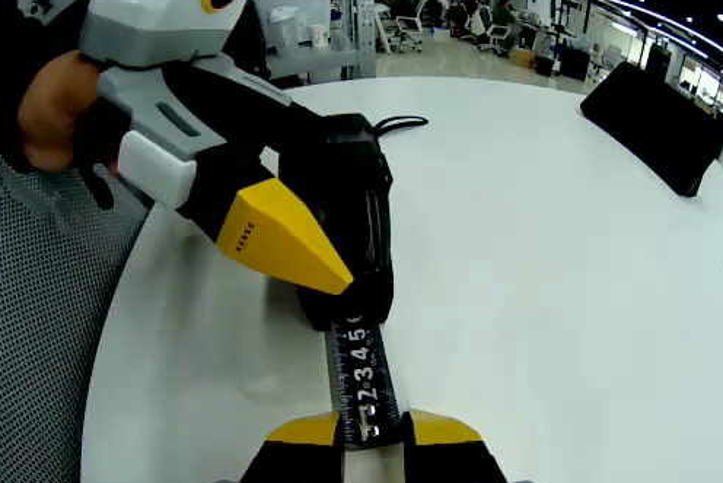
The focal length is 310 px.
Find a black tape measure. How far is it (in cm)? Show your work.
Position in the image: (357, 361)
Endpoints: (336, 388), (390, 376)
Apparent size = √((390 − 336)² + (388 − 376)²) = 55 px
Real size ≈ 2.3 cm
Distance from the camera = focal length × real size ÷ apparent size = 310 × 2.3 ÷ 55 = 13.0 cm
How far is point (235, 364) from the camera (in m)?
0.143
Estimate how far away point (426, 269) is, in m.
0.178
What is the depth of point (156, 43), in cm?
8.5
